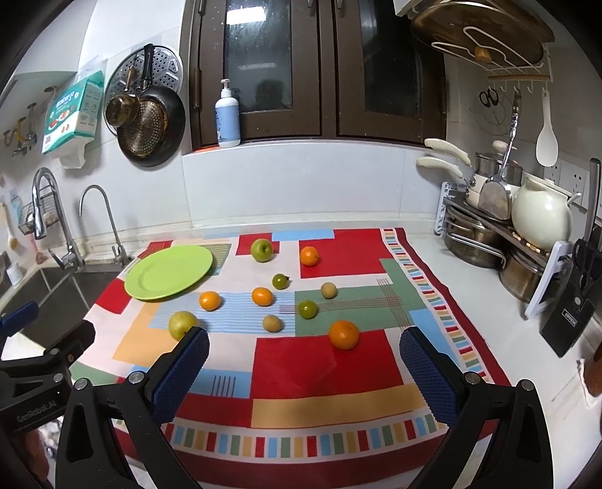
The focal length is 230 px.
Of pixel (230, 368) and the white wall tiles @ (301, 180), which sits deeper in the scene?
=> white wall tiles @ (301, 180)
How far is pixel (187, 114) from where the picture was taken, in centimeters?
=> 48.5
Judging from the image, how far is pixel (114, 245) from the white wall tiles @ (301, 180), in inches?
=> 25.6
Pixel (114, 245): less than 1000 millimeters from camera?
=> Yes.
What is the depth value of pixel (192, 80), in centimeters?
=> 44.1
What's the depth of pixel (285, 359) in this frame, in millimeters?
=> 286
